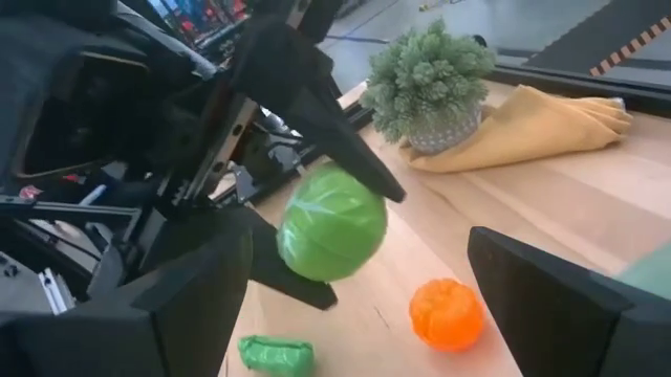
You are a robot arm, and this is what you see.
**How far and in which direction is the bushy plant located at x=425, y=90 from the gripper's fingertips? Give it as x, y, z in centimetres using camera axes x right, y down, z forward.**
(8.2, -11.5, 23.7)

